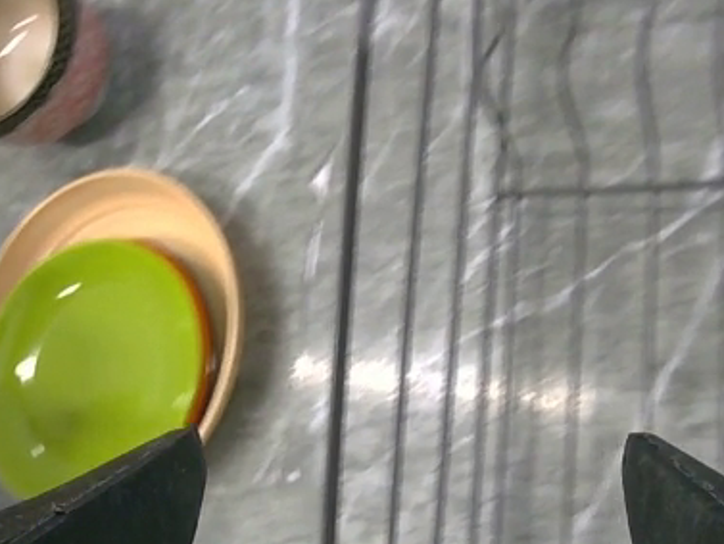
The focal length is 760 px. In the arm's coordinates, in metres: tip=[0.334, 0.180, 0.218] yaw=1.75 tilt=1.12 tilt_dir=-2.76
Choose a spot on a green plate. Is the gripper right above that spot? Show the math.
Green plate: pixel (95, 352)
Going straight down, the gripper lands at: (602, 486)
Error right in the image ≈ -0.282 m
Error up in the image ≈ 0.077 m
Image right, in the arm's axes = (cos(yaw), sin(yaw)) = (cos(1.75), sin(1.75)) = (-0.178, 0.984)
Image up, in the arm's axes = (-sin(yaw), cos(yaw)) = (-0.984, -0.178)
Move = error right × image right + error up × image up = -0.282 × (-0.178, 0.984) + 0.077 × (-0.984, -0.178) = (-0.026, -0.291) m
Target = tip + move = (0.334, 0.180) + (-0.026, -0.291) = (0.308, -0.111) m
Distance to move = √((-0.026)² + (-0.291)²) = 0.292 m
Lined up (within 0.02 m)? 0.292 ≥ 0.02, so no
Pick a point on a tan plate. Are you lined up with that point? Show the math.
Tan plate: pixel (127, 202)
Going straight down, the gripper lands at: (602, 486)
Error right in the image ≈ -0.267 m
Error up in the image ≈ 0.167 m
Image right, in the arm's axes = (cos(yaw), sin(yaw)) = (cos(1.75), sin(1.75)) = (-0.178, 0.984)
Image up, in the arm's axes = (-sin(yaw), cos(yaw)) = (-0.984, -0.178)
Move = error right × image right + error up × image up = -0.267 × (-0.178, 0.984) + 0.167 × (-0.984, -0.178) = (-0.117, -0.292) m
Target = tip + move = (0.334, 0.180) + (-0.117, -0.292) = (0.217, -0.112) m
Distance to move = √((-0.117)² + (-0.292)²) = 0.315 m
Lined up (within 0.02 m)? 0.315 ≥ 0.02, so no
